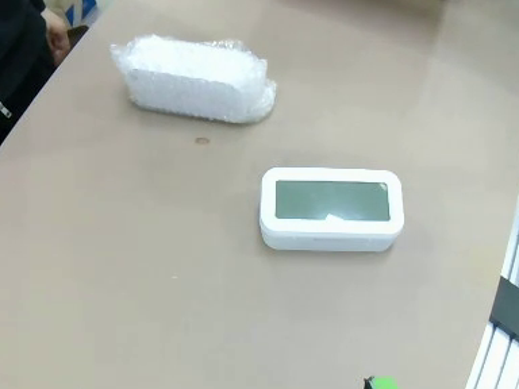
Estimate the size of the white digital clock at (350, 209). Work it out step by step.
Real size: about 13.6 cm
Endpoints: (260, 209), (402, 209)
Apparent size = 402 - 260 = 142 px
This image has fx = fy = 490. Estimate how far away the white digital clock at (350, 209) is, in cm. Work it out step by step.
Distance = focal length * real size / apparent size = 490 * 13.6 / 142 = 46.9 cm
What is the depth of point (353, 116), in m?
0.526
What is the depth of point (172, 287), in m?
0.487
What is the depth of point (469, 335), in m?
0.431
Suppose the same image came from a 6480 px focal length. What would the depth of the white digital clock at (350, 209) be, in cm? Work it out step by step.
Distance = focal length * real size / apparent size = 6480 * 13.6 / 142 = 620.6 cm
